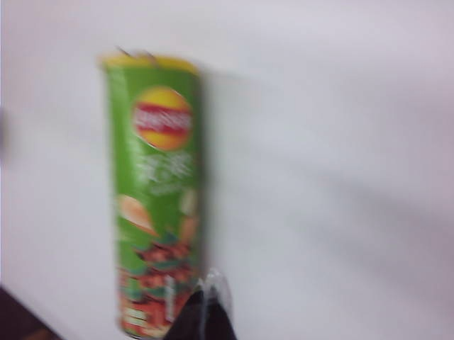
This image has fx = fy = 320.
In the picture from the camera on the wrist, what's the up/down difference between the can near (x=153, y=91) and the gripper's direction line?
up 0.4 inches
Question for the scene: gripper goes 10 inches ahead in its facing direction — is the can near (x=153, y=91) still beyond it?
no
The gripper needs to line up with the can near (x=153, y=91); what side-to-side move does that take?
left 1.9 inches
